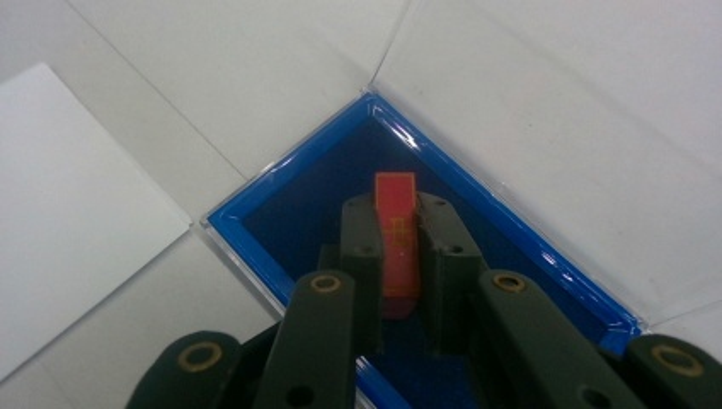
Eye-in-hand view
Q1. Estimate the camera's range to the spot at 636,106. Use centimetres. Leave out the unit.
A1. 18.3

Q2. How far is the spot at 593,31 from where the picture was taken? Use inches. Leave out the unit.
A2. 7.9

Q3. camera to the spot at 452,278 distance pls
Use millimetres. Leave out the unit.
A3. 76

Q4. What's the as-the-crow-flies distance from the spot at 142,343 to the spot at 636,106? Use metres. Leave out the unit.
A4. 0.240

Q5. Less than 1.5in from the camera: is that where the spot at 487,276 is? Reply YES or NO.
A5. NO

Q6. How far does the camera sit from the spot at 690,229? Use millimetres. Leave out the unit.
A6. 161

